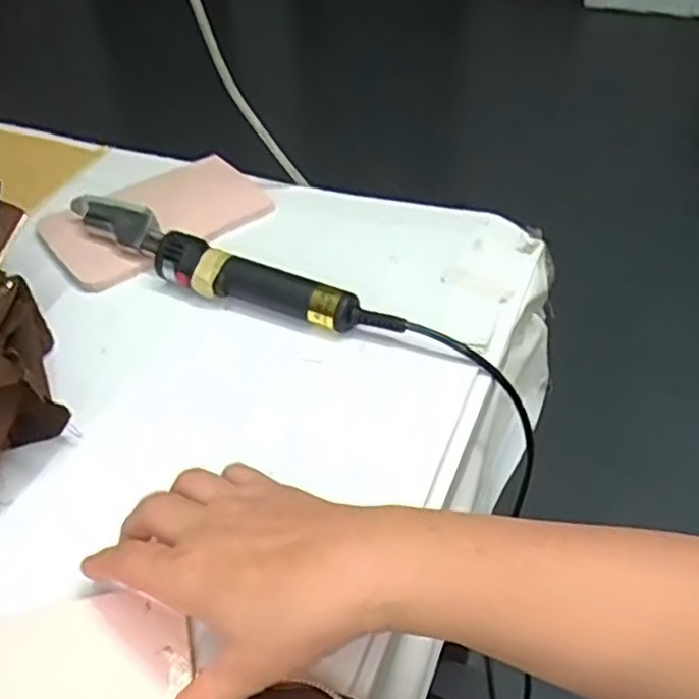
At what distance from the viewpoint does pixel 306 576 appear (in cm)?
30.1

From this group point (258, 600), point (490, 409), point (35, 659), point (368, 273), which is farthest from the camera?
point (368, 273)

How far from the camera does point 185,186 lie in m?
0.67

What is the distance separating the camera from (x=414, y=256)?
585 mm

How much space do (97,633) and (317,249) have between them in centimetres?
34.7

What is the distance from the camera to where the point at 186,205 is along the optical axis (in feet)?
2.23

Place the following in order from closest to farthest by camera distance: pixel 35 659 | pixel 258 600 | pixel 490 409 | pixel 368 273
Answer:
pixel 258 600, pixel 35 659, pixel 490 409, pixel 368 273

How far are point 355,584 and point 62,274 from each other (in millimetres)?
397

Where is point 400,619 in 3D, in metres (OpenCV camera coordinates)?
(0.021, 0.111, 0.304)

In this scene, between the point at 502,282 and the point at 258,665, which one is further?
the point at 502,282

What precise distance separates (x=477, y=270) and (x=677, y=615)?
1.062ft

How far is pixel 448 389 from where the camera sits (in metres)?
0.52

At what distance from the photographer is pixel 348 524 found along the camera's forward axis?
0.32 meters

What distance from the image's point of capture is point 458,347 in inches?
19.75

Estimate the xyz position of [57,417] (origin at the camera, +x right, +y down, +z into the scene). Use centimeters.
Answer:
(-17.8, 4.1, 45.0)

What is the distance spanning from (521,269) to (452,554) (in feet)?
1.09

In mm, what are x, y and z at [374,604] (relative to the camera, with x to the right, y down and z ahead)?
(10, 103, 300)

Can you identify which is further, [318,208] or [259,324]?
[318,208]

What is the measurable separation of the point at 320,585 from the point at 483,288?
0.32 m

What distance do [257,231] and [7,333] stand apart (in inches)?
9.18

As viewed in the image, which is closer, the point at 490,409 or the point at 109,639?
the point at 109,639

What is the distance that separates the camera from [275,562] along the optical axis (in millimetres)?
311

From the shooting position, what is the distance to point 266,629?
30.6 centimetres
